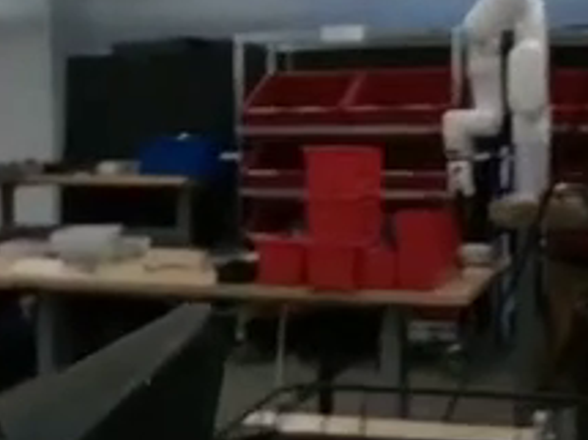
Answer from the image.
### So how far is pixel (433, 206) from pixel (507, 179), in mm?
Estimated: 225 millimetres.

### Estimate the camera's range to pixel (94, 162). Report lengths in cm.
It's roughly 487.2 centimetres from the lens.

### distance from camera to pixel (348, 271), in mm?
Pixel (348, 271) sits about 2408 millimetres away.

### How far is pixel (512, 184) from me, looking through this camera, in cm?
That's 240.0 centimetres.

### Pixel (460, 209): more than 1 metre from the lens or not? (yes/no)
yes

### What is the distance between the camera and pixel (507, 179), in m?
Somewhere near 2.476 metres.

